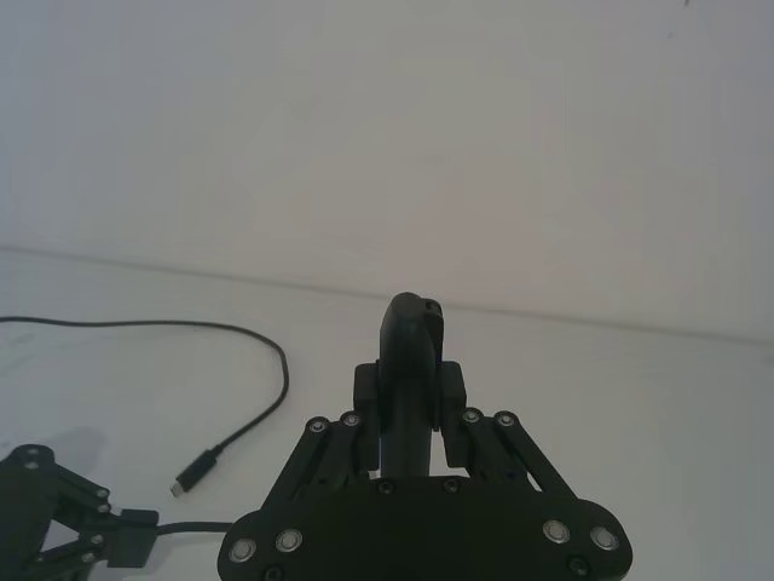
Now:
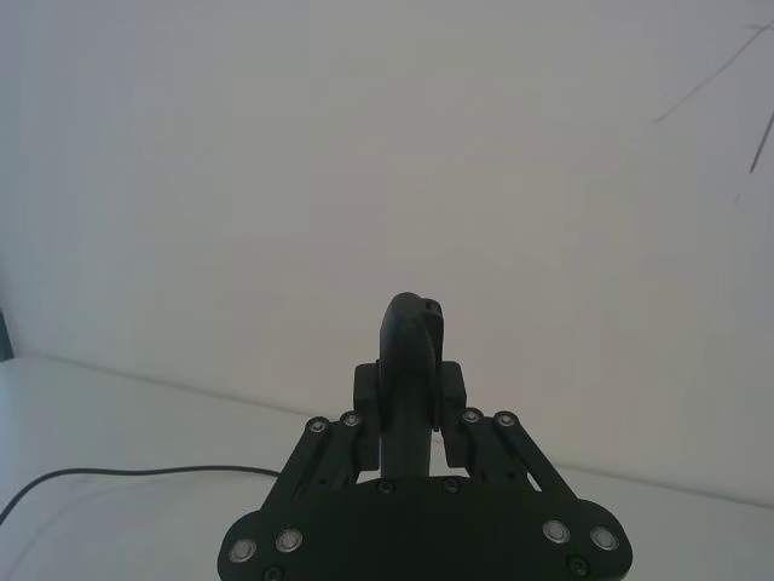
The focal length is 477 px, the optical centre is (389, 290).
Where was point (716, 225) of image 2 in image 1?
[652, 61]
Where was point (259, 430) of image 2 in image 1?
[209, 291]
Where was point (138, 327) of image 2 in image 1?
[69, 199]
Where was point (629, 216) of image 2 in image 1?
[572, 52]
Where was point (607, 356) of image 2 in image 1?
[546, 200]
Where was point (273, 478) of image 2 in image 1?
[227, 326]
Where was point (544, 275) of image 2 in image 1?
[489, 119]
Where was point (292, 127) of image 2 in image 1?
out of view
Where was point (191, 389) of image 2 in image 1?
[134, 263]
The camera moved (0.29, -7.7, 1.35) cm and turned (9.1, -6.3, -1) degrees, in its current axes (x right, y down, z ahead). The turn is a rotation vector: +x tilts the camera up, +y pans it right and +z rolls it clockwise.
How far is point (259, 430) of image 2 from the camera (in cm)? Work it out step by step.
Match in image 1: (209, 291)
Lens distortion: small
Corrected for the turn = (209, 291) rotated by (-9.1, 6.3, 1) degrees = (264, 363)
Disparity in y = 363 − 430 = -67 px
Pixels from centre = 363 − 290 = 73 px
Depth = (focal length × move down − pixels from centre × move ahead) ÷ disparity = (477 × (-7.7) − 73 × 1.35) ÷ (-67) = (-3672.9 − 98.55) ÷ (-67) = -3771.45 ÷ (-67) = 56.3 cm
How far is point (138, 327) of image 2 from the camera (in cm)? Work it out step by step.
Match in image 1: (69, 199)
Lens distortion: small
Corrected for the turn = (69, 199) rotated by (-9.1, 6.3, 1) degrees = (146, 274)
Disparity in y = 274 − 327 = -53 px
Pixels from centre = 274 − 290 = -16 px
Depth = (focal length × move down − pixels from centre × move ahead) ÷ disparity = (477 × (-7.7) − (-16) × 1.35) ÷ (-53) = (-3672.9 − (-21.6)) ÷ (-53) = -3651.3 ÷ (-53) = 68.9 cm
